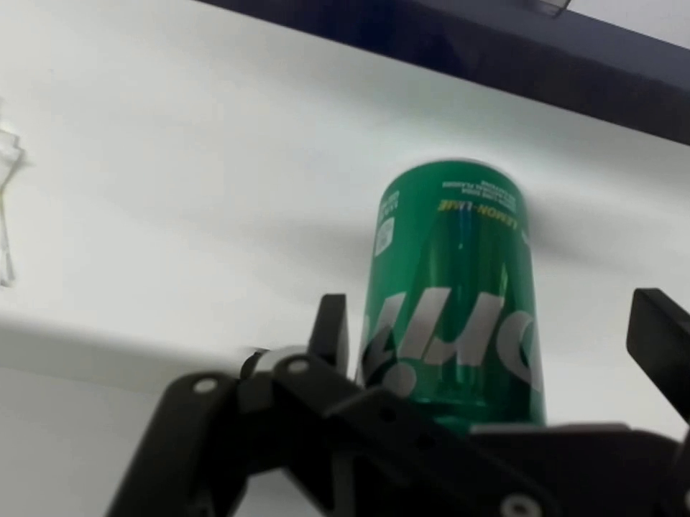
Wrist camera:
Estimate the real-world distance between pixel (575, 44) and pixel (425, 110). Answer in cm. Leave out the unit. -> 6.9
i need the depth for pixel (187, 113)
Answer in cm. Leave out the unit. -> 19.0
Estimate the distance from the camera to pixel (596, 278). Answer in cm. Leave out the unit. -> 22.6
Straight-line distance, pixel (596, 278) to pixel (655, 229), in cm? Leave out the unit. -> 3.7
Between pixel (187, 113) and pixel (356, 249), how far is it, in cm? Leave out the unit. -> 9.1
